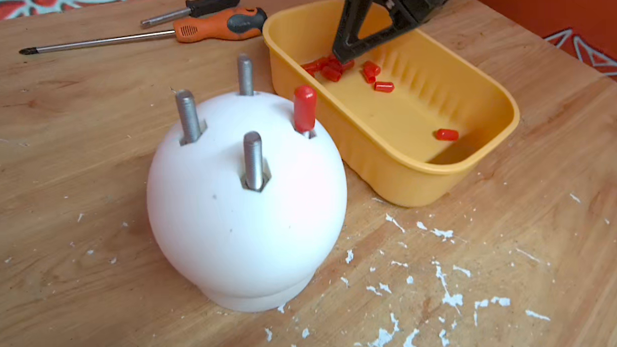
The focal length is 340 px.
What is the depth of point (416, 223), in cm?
29.6
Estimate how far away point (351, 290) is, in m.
0.249
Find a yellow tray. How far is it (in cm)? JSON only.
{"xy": [407, 162], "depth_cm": 25.0}
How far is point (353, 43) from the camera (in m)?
0.314
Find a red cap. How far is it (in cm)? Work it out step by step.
Position in the image: (304, 106)
Opposite edges: (303, 132), (306, 86)
Span in the image = sqrt((306 - 303)^2 + (132 - 86)^2) = 46 px
Actual span ≈ 2.3 cm
Depth = focal length * actual span / span in the image = 340 * 2.3 / 46 = 17.0 cm
